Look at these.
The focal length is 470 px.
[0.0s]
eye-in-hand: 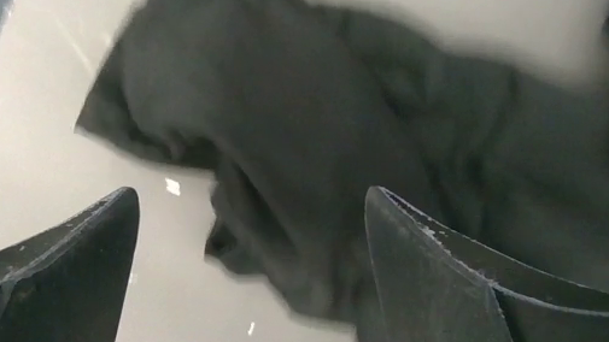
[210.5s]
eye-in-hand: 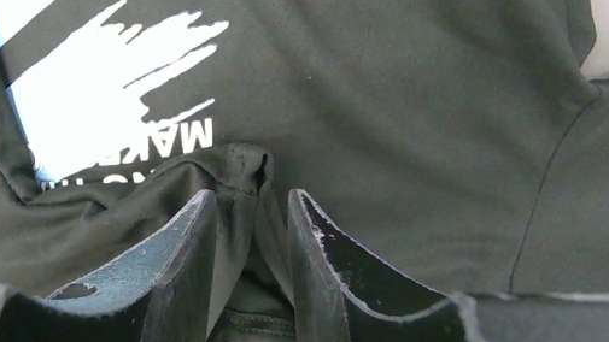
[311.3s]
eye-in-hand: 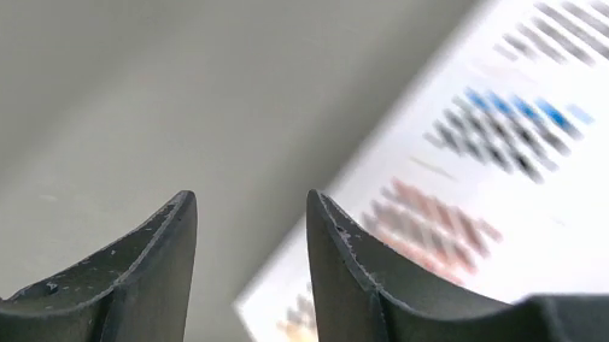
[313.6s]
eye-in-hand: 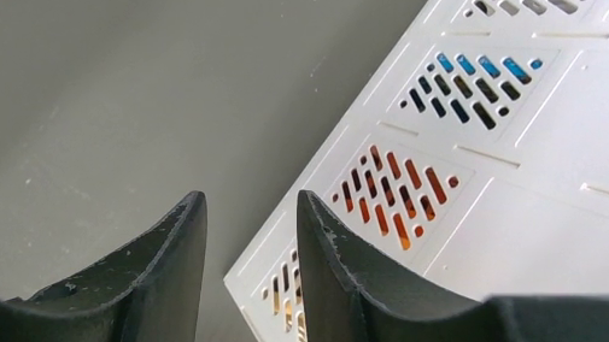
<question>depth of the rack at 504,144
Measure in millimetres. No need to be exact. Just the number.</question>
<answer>243</answer>
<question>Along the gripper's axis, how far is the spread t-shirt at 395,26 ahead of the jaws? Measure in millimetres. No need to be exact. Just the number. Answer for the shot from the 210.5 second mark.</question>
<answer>48</answer>
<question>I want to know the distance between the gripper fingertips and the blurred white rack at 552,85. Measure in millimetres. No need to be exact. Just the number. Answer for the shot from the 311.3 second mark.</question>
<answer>221</answer>
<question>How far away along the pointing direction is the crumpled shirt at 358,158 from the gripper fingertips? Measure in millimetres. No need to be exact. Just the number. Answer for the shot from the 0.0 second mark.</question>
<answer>44</answer>
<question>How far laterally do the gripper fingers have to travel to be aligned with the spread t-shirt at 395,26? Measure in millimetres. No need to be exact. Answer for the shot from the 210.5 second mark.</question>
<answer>right by 48</answer>
